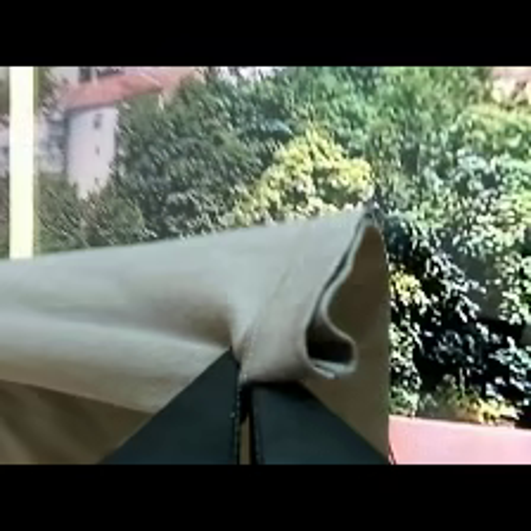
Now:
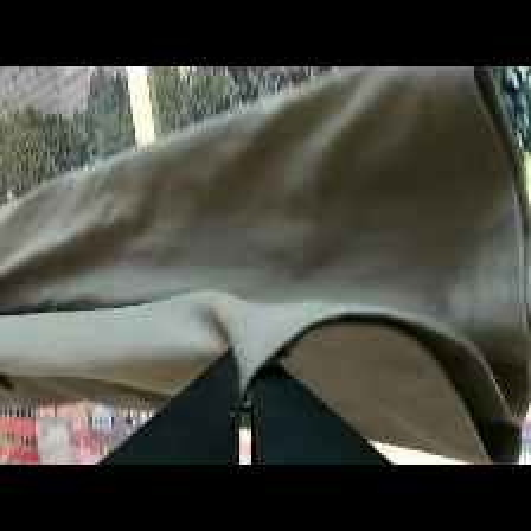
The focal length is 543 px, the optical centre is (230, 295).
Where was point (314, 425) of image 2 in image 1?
on the gripper
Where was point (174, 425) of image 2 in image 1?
on the gripper
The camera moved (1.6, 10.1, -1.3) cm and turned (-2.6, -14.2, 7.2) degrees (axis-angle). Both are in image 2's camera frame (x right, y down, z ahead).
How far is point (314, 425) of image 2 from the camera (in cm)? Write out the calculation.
Same point in image 1: it moves with the camera, so can't triangulate
Depth by eye ≈ 11.3 cm
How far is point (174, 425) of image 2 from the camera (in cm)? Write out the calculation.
Same point in image 1: it moves with the camera, so can't triangulate
Depth by eye ≈ 11.2 cm
